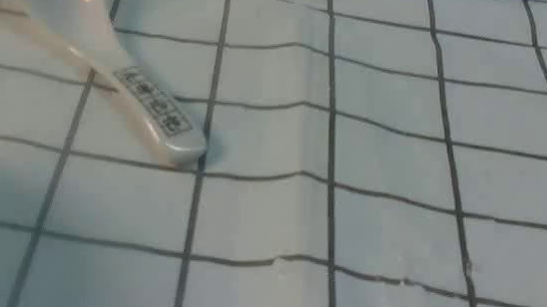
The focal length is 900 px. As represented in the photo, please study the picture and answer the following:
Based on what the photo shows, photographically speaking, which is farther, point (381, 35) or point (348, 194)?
point (381, 35)

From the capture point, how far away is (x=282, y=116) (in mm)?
346

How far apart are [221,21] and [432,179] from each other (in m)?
0.118

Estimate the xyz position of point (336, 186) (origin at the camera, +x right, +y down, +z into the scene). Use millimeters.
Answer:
(23, 12, 321)

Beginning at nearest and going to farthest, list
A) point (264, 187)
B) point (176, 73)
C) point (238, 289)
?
point (238, 289), point (264, 187), point (176, 73)

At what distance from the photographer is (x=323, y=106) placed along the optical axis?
1.159 feet

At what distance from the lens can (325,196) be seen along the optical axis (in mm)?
315

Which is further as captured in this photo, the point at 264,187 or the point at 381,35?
the point at 381,35

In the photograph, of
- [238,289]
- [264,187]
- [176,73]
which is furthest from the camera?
[176,73]

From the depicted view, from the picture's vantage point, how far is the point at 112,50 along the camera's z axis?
352mm

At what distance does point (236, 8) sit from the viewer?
39.7cm

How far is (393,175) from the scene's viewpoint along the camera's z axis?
329mm

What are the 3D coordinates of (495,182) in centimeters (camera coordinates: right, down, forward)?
(8.2, 1.1, 33.5)

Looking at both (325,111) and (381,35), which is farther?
(381,35)

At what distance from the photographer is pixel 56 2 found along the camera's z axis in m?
0.363

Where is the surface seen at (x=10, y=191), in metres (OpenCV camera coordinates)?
(-0.086, 0.013, 0.295)

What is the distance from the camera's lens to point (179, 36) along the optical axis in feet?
1.230

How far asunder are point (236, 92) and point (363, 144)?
54 mm

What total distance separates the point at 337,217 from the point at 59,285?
9.6 cm

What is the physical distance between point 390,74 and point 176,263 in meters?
0.141

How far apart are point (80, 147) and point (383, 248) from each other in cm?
11.1

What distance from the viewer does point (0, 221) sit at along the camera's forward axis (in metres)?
0.285

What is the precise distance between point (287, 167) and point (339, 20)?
0.344ft
